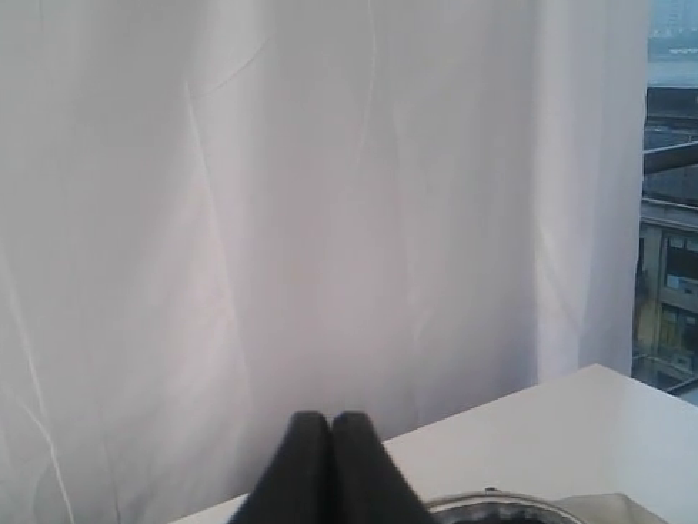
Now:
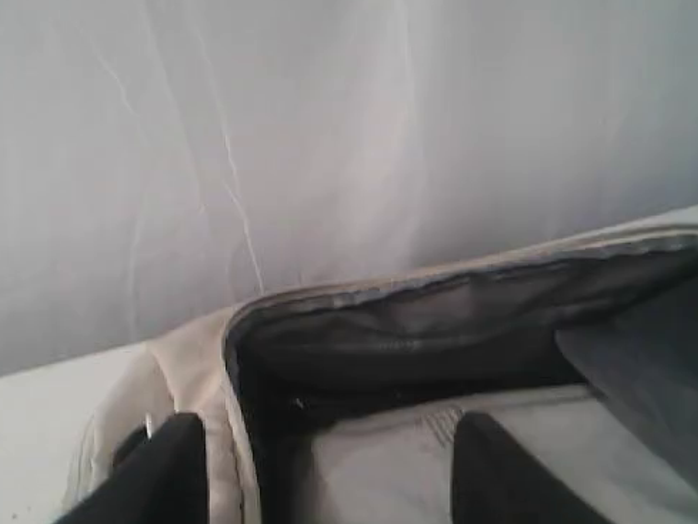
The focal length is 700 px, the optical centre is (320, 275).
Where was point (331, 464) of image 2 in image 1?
out of view
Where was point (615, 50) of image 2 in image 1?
[414, 262]
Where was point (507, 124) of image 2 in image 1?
[324, 331]
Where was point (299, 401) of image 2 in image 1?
out of view
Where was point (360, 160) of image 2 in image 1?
[180, 374]
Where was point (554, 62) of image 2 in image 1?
[362, 274]
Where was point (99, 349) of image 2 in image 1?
out of view
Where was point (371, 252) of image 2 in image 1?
[195, 465]
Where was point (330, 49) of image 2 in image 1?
[146, 270]
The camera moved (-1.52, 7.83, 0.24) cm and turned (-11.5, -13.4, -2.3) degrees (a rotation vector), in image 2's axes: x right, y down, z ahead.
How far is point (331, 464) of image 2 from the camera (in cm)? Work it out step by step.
Match in image 1: out of view, so can't triangulate
Depth: about 43.5 cm
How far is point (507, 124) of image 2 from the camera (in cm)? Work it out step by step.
Match in image 1: (324, 331)
Lens distortion: small
Without the rotation = (324, 331) rotated by (11.5, 13.4, 2.3) degrees = (492, 192)
Disparity in y = 192 - 124 = 68 px
Pixels from centre = 192 - 275 = -83 px
Depth = (focal length * move down - pixels from centre * move ahead) / disparity = (700 * 7.83 - (-83) * 0.24) / 68 = (5481 - (-19.92)) / 68 = 5500.92 / 68 = 80.9 cm
